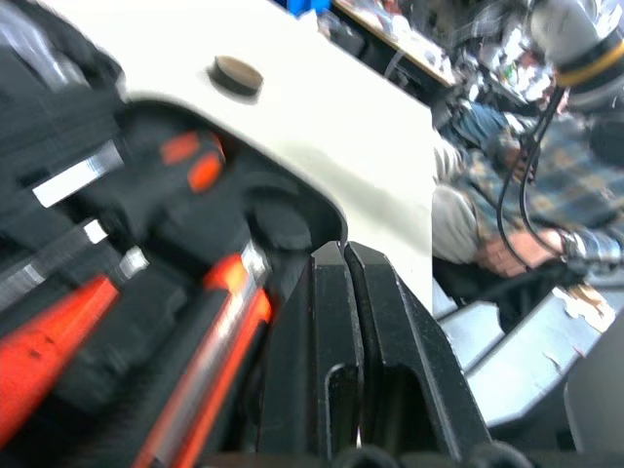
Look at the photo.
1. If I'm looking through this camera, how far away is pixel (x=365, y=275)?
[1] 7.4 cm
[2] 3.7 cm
[1] 7.4 cm
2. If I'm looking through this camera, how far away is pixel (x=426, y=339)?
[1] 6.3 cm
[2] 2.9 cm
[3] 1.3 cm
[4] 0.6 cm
[1] 6.3 cm
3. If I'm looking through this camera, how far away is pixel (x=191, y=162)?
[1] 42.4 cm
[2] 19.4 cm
[2] 19.4 cm
